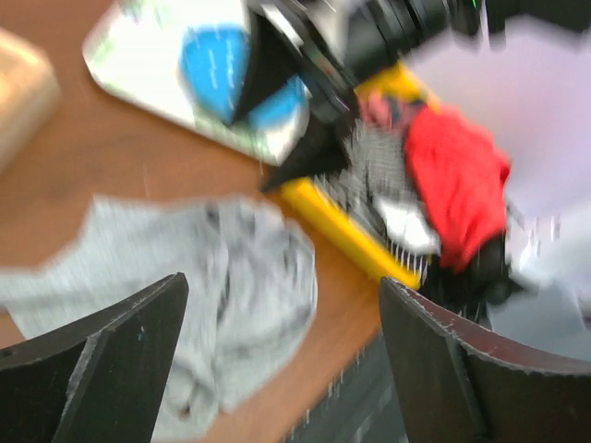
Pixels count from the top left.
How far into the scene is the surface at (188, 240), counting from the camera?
about 41.6 cm
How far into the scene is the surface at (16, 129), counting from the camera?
about 38.9 cm
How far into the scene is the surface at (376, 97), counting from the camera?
about 63.2 cm
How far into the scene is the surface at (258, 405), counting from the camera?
about 39.6 cm
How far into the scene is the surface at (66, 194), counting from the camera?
about 39.6 cm
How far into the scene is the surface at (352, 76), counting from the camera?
about 23.6 cm
